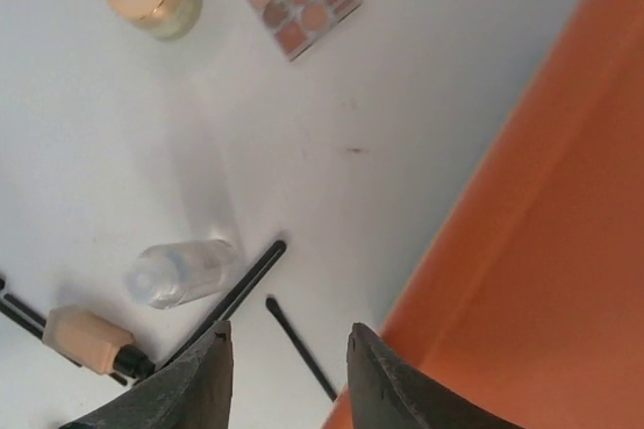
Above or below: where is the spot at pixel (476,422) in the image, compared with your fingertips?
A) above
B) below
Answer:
B
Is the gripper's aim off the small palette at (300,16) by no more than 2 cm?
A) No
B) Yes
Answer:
A
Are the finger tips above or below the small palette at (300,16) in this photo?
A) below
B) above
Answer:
A
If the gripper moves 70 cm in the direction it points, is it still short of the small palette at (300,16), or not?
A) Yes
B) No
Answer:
B
